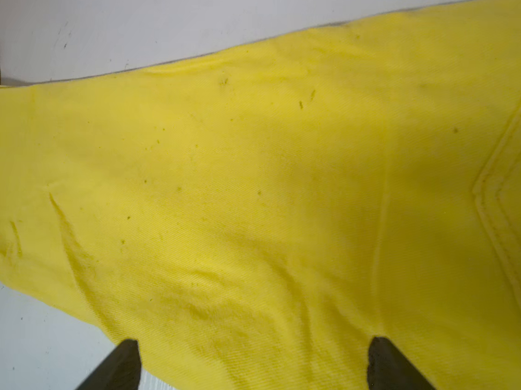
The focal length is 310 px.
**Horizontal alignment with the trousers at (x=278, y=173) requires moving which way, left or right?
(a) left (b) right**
(b)

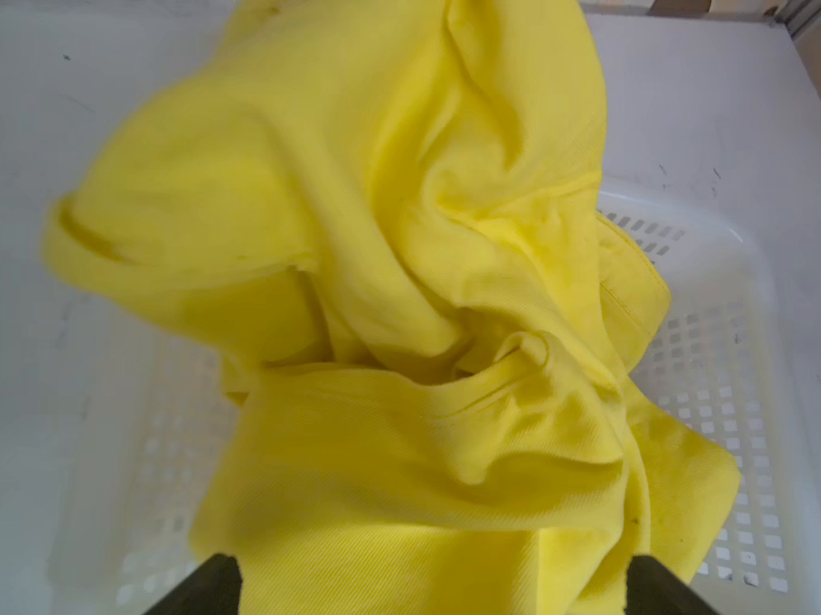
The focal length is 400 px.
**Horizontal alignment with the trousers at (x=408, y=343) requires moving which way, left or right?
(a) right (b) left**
(b)

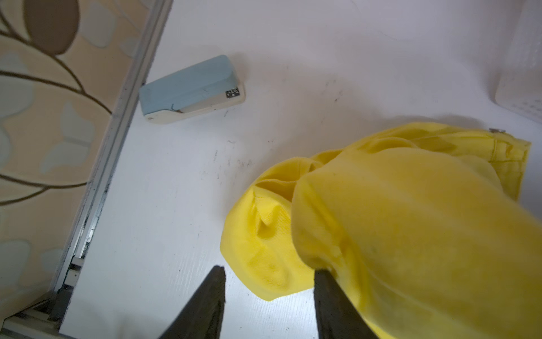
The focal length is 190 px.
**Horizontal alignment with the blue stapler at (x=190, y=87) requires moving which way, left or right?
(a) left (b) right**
(a)

